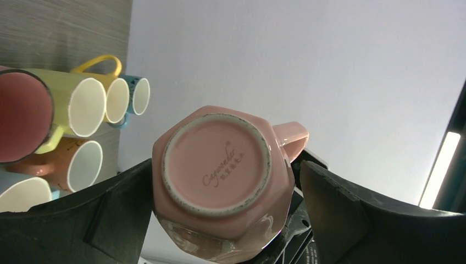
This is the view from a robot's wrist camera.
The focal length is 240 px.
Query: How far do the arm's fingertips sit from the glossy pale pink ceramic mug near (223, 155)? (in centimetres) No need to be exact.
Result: 5 cm.
